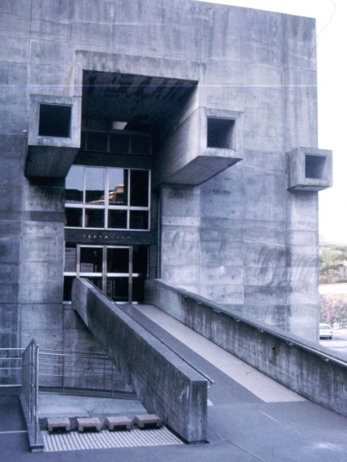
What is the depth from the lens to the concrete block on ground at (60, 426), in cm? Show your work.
Edges: (46, 425), (70, 424)
Actual span across the view ≈ 33.9 cm
Apparent span = √((70 - 46)² + (425 - 424)²) = 24 px
Focal length ≈ 590 px
Depth = focal length · actual span / apparent span = 590 · 33.9 / 24 = 833.4 cm
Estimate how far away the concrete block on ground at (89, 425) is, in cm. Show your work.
Edges: (76, 425), (101, 424)
Actual span across the view ≈ 35.7 cm
Apparent span = √((101 - 76)² + (425 - 424)²) = 25 px
Depth = focal length · actual span / apparent span = 590 · 35.7 / 25 = 842.5 cm
